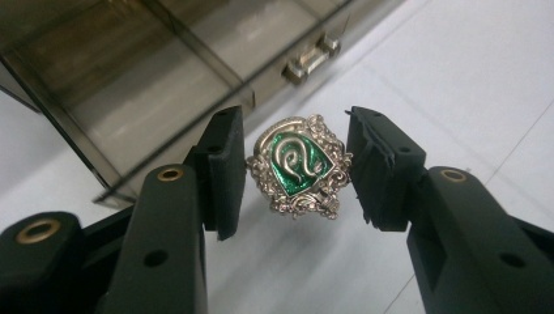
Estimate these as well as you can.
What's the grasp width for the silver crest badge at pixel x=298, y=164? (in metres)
0.030 metres

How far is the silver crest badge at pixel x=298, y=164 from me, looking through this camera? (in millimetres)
It's about 95 millimetres away.

